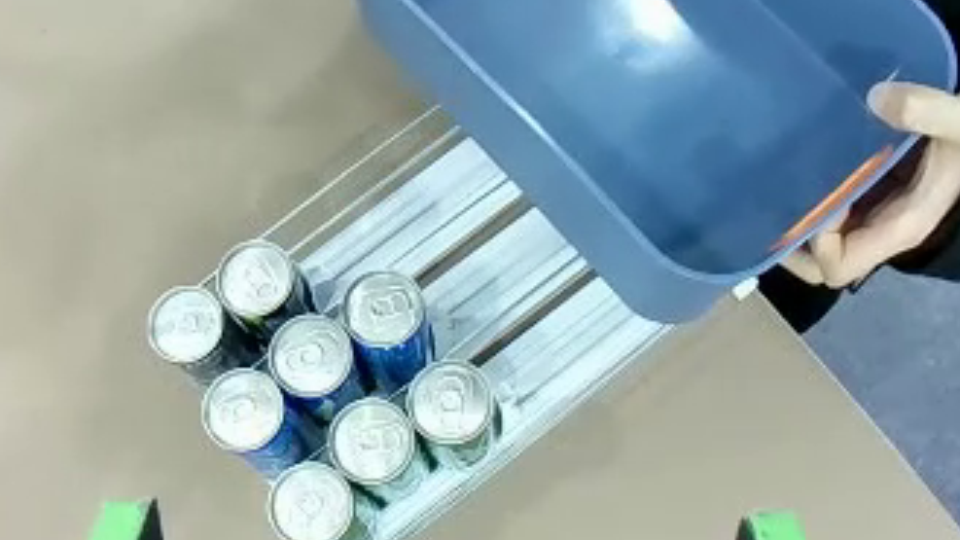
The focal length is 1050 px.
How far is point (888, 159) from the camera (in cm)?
47.8
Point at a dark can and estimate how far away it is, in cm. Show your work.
Position in the image: (310, 354)
Edge pixels: (284, 329), (348, 400)
Span in pixels = √((348 - 284)² + (400 - 329)²) = 96 px
True span ≈ 5.9 cm
Distance from the camera = focal length · true span / span in pixels = 1050 · 5.9 / 96 = 64.5 cm
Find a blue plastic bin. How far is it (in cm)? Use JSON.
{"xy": [637, 13], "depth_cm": 57.1}
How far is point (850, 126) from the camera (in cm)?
53.5
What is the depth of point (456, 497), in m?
0.740
